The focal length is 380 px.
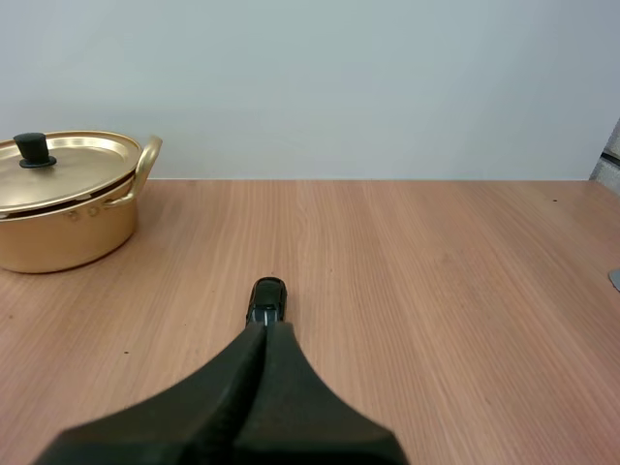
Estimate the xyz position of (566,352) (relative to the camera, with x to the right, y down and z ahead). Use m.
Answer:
(0.187, 0.085, 0.274)

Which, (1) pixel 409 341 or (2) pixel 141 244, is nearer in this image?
(1) pixel 409 341

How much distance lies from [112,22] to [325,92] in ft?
0.751

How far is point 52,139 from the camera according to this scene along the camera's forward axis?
36.7 centimetres

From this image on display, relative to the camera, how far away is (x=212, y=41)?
1.286 feet

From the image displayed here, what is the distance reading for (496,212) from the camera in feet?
1.442

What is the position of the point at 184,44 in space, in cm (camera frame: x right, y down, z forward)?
(-13.5, -20.3, 39.2)

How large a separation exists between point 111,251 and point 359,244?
0.783 ft

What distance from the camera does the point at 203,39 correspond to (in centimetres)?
39.0

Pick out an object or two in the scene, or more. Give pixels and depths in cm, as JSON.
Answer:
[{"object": "car", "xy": [268, 297], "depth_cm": 26.9}]

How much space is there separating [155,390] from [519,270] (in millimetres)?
324

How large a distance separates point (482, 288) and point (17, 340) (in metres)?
0.368

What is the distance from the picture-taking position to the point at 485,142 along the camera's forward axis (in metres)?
0.478

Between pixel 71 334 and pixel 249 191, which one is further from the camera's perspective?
pixel 249 191

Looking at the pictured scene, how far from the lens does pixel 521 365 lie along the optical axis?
263 mm

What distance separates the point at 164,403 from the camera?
63 millimetres

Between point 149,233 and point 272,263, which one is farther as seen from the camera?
point 149,233

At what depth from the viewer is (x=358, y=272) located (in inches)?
13.41
